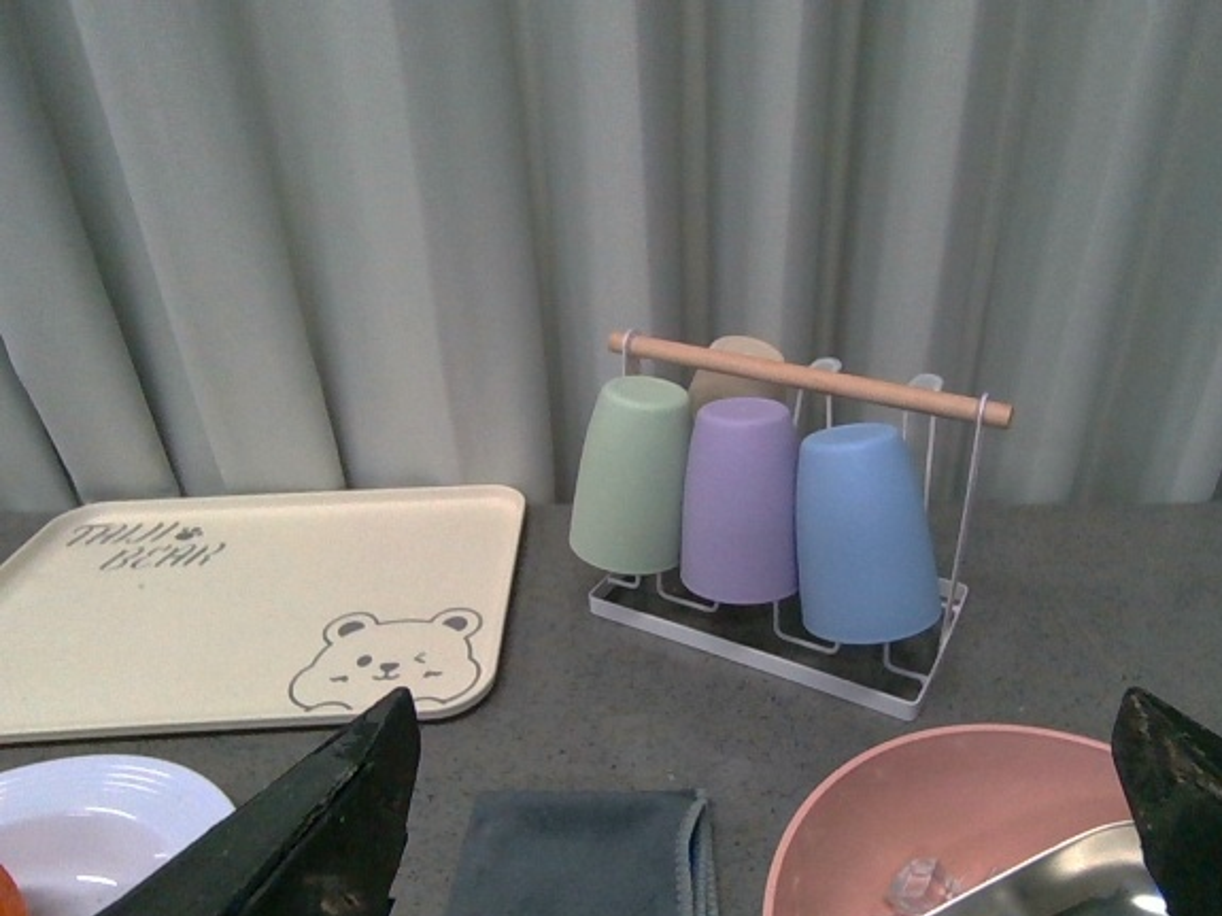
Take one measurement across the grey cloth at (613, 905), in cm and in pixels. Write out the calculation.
Real span ≈ 12.4 cm
Endpoints: (449, 905), (717, 905)
Span in pixels = 717 − 449 = 268 px
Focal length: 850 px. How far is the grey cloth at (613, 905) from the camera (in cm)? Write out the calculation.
Depth = focal length × real span / span in pixels = 850 × 12.4 / 268 = 39.3 cm
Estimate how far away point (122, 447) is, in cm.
69.7
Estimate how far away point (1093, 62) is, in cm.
58.5
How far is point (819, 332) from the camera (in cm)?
70.1
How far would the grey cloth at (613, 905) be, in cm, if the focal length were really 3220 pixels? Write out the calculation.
Depth = focal length × real span / span in pixels = 3220 × 12.4 / 268 = 149.0 cm
